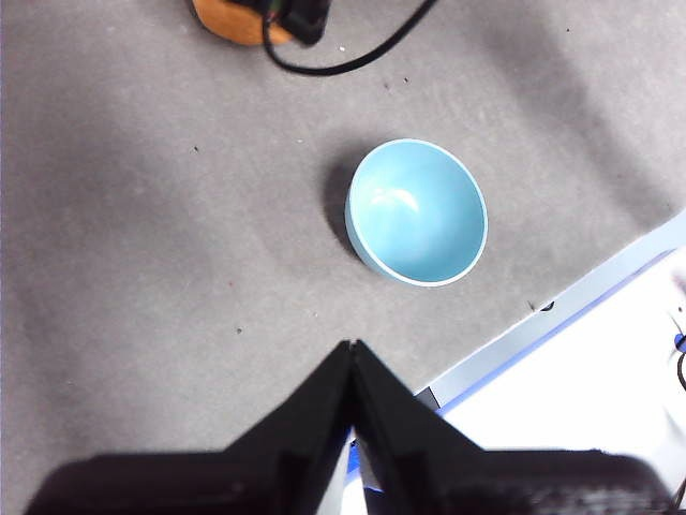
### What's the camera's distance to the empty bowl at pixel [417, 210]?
42.9 centimeters.

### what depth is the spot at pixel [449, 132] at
47.7 centimeters.

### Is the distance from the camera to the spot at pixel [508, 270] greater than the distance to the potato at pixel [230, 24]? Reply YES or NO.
YES.

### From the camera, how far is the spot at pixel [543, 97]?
53.5 centimeters.

